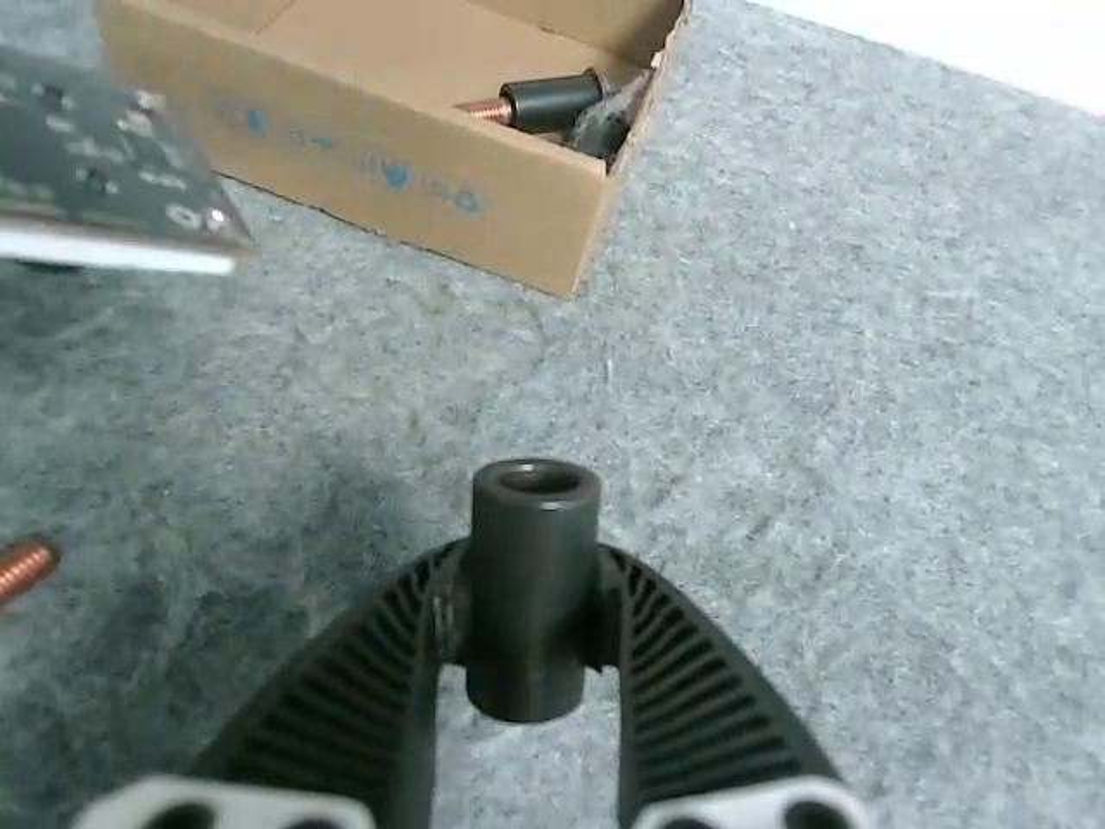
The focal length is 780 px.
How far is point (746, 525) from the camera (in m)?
0.212
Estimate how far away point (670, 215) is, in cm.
28.3
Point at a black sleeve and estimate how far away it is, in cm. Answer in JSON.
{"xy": [532, 520], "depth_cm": 11.2}
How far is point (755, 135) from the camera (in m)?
0.323
